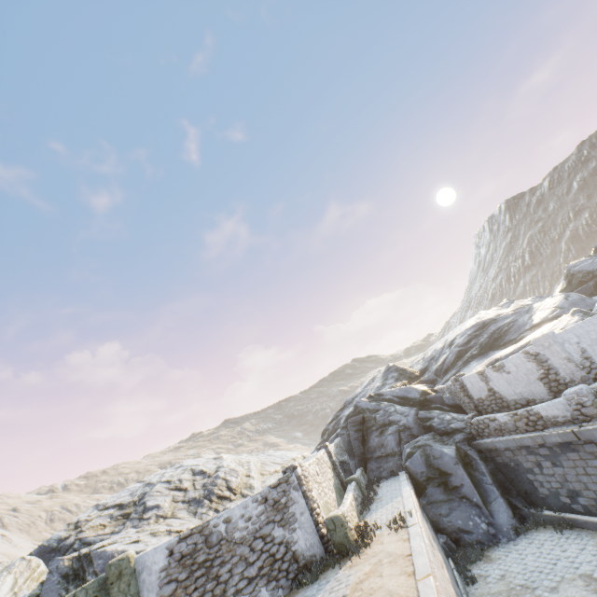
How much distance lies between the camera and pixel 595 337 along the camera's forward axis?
11992mm

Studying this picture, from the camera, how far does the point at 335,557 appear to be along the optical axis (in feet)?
32.5

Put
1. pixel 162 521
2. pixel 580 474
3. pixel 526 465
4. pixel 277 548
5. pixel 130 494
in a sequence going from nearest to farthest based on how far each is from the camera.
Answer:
1. pixel 277 548
2. pixel 580 474
3. pixel 526 465
4. pixel 162 521
5. pixel 130 494

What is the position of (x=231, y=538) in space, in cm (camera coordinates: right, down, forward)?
(-221, 797, 991)

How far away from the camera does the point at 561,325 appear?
16.8 metres

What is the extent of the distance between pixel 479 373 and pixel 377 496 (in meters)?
8.20

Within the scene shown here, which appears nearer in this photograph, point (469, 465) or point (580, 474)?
point (580, 474)

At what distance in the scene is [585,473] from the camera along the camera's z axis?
35.8 ft

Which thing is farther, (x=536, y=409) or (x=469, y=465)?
(x=469, y=465)

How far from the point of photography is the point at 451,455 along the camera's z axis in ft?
50.1

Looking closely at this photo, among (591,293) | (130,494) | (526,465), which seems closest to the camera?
(526,465)

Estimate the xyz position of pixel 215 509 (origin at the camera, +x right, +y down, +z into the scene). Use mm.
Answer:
(-4298, 10877, 15367)

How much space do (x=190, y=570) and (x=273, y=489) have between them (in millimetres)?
3296

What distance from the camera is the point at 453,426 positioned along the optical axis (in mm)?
16797

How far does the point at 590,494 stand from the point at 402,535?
7.47 meters

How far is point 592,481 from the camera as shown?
10.7 metres

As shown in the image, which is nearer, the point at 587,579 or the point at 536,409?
the point at 587,579

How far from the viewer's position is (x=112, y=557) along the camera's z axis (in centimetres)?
1071

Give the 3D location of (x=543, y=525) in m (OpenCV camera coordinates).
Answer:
(10.13, 9.39, 12.34)

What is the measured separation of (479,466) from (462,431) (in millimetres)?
2003

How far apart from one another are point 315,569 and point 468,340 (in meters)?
23.2

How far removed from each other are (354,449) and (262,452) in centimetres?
1112

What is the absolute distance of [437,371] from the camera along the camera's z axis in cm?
2661
